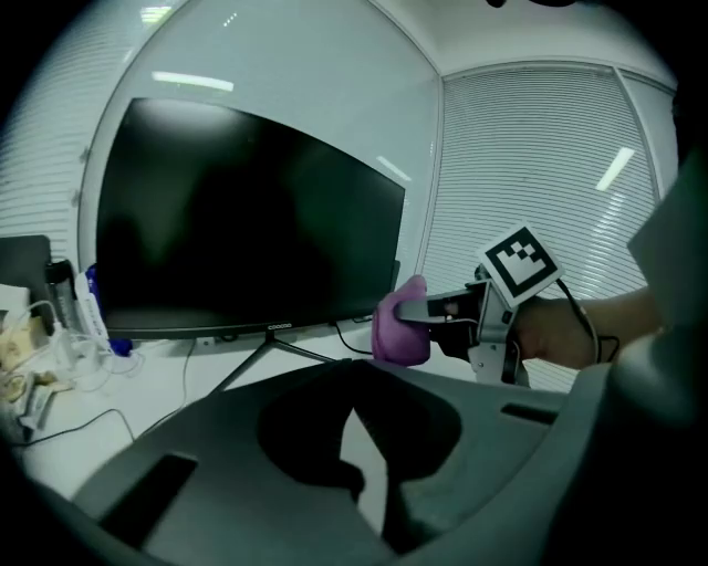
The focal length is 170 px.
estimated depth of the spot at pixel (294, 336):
0.450 m
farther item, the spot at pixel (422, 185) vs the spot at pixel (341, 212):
The spot at pixel (422, 185)
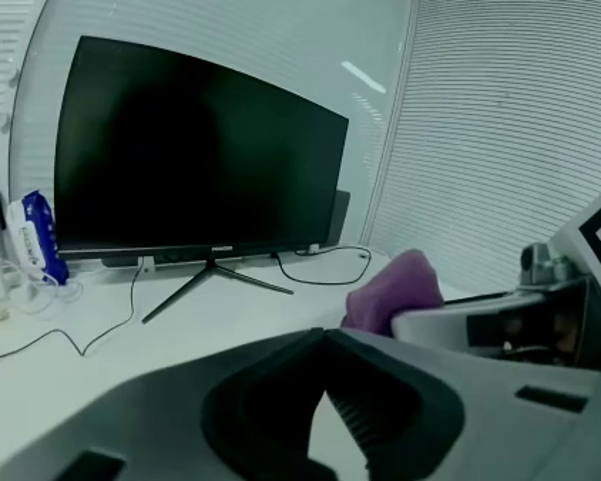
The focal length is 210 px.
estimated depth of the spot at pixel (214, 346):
0.342 m
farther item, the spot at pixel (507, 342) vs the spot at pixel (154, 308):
The spot at pixel (154, 308)
